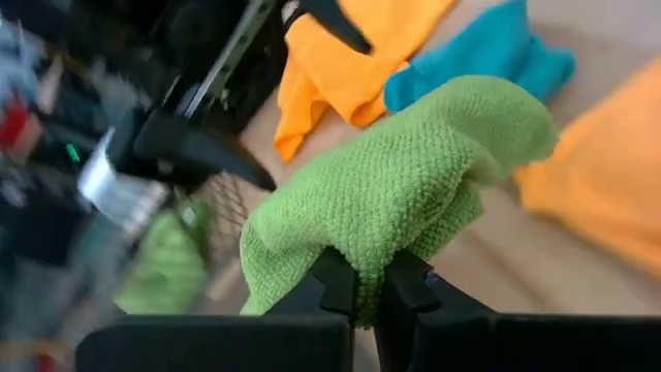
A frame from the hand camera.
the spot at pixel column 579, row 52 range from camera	26.3 cm
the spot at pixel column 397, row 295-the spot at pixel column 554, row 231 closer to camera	the spot at pixel column 397, row 295
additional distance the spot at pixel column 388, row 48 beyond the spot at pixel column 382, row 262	30.9 cm
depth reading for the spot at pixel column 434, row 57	30.5 cm
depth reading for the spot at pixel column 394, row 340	7.0 cm
